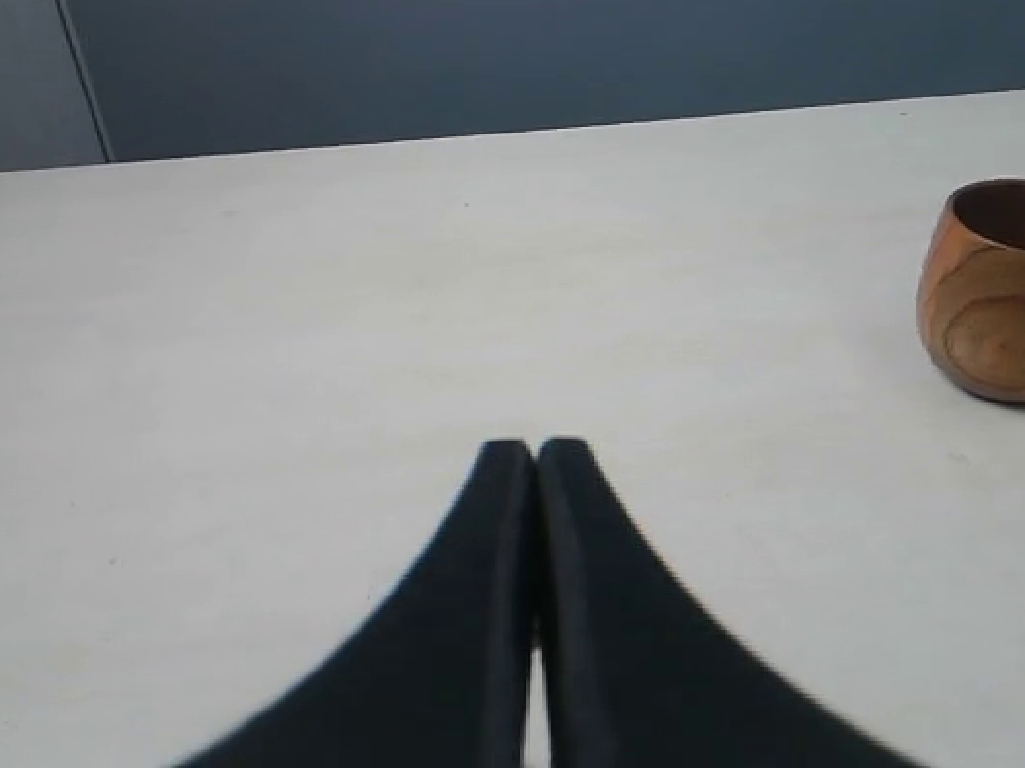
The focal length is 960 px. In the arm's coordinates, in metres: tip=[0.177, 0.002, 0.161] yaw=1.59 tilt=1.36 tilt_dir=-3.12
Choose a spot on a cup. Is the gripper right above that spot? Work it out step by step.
Cup: pixel (1018, 291)
Spot straight below the gripper: below the image
Error right in the image ≈ 0.184 m
Error up in the image ≈ 0.219 m
Image right, in the arm's axes = (cos(yaw), sin(yaw)) = (cos(1.59), sin(1.59)) = (-0.019, 1.000)
Image up, in the arm's axes = (-sin(yaw), cos(yaw)) = (-1.000, -0.019)
Move = error right × image right + error up × image up = 0.184 × (-0.019, 1.000) + 0.219 × (-1.000, -0.019) = (-0.222, 0.180) m
New position = tip + move = (0.177, 0.002) + (-0.222, 0.180) = (-0.045, 0.182) m
Distance to move = √((-0.222)² + 0.180²) = 0.286 m
Lined up (within 0.02 m)? 0.286 ≥ 0.02, so no
